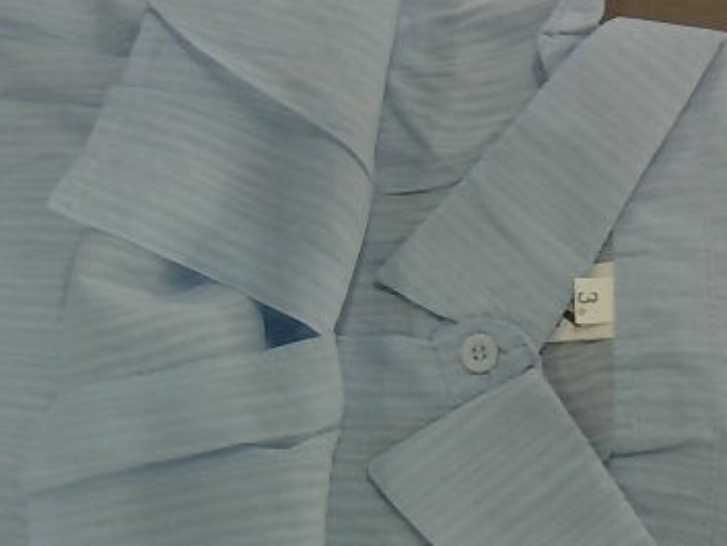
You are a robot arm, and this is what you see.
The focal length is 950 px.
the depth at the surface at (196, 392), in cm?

It's 32.8 centimeters away.

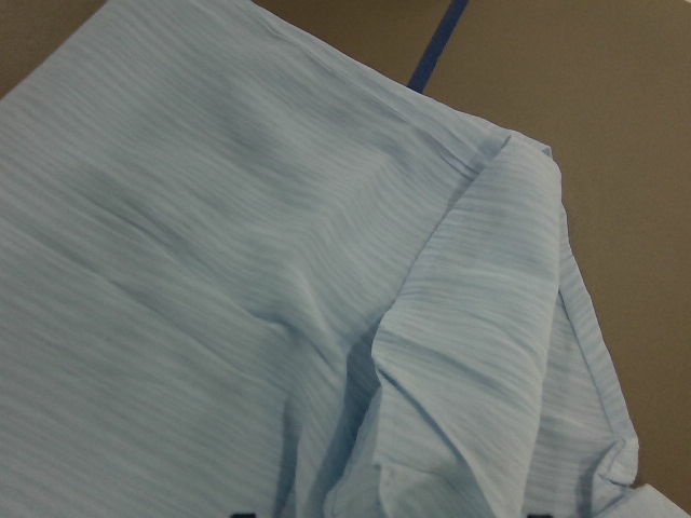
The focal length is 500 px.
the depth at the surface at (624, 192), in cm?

It's 28.9 centimeters away.

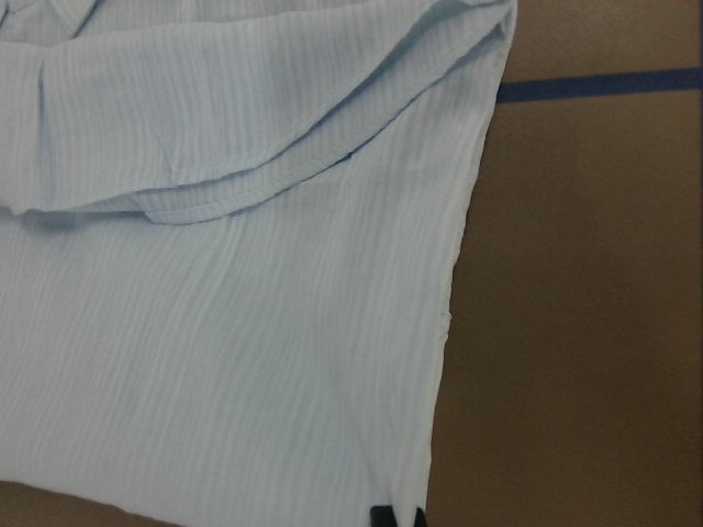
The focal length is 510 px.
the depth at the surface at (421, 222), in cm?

It's 23.7 centimeters away.

